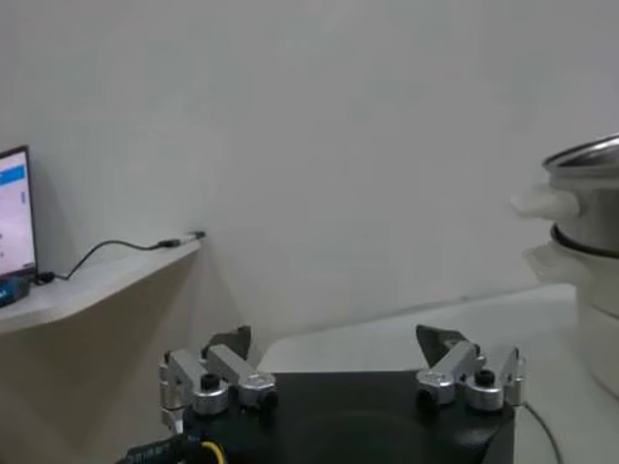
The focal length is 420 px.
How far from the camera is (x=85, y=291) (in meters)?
0.472

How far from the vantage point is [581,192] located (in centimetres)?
33.1

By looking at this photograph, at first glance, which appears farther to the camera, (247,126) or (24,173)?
(24,173)

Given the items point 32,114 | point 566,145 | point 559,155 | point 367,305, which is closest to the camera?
point 559,155

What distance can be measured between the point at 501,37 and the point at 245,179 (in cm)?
44.9

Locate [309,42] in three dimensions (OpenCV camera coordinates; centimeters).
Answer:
(0.0, -29.7, 65.0)

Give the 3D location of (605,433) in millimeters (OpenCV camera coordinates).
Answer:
(245, 166, 335)

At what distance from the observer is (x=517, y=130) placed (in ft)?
2.025

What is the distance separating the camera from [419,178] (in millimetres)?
657

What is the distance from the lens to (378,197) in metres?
0.675

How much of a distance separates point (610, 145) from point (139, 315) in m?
0.793

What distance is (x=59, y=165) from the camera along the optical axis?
0.774 meters

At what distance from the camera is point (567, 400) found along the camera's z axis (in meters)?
0.383

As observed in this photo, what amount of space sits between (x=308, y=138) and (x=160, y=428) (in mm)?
650

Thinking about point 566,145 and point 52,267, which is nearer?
point 566,145

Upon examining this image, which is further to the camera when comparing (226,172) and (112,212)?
(112,212)

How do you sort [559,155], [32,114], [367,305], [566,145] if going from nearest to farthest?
[559,155], [566,145], [367,305], [32,114]

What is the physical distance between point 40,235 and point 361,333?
25.49 inches

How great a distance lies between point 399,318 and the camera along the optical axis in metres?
0.668

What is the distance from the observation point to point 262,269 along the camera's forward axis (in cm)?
73.6

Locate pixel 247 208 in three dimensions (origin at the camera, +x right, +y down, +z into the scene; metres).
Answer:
(-0.107, -0.040, 0.720)

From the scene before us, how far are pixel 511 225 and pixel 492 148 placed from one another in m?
0.124

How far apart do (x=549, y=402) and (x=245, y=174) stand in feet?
1.754
